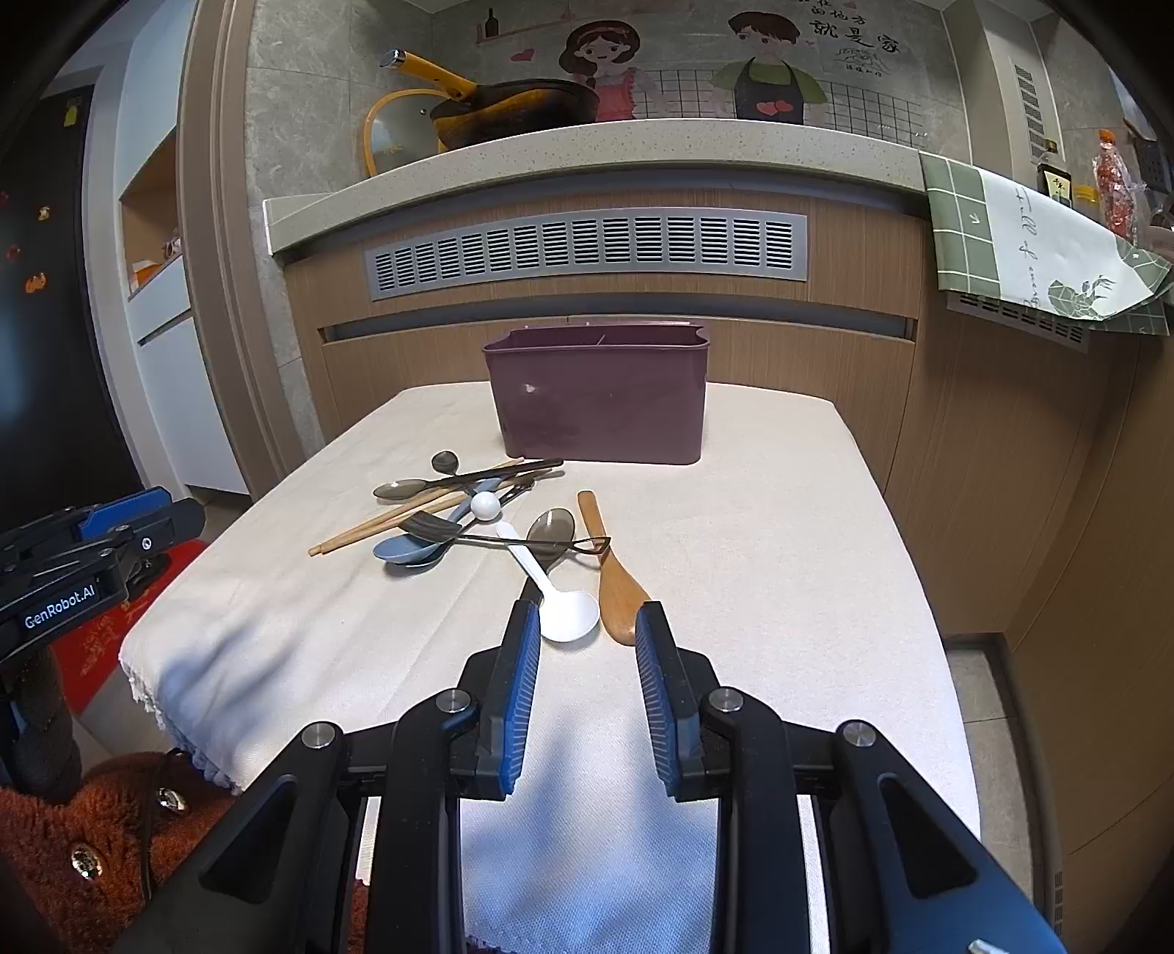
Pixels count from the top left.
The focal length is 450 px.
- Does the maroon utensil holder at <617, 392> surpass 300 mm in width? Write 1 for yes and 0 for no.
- 0
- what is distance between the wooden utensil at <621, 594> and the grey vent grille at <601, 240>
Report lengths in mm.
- About 416 mm.
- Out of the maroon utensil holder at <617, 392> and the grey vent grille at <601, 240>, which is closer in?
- The maroon utensil holder is nearer.
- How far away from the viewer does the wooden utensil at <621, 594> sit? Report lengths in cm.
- About 25 cm.
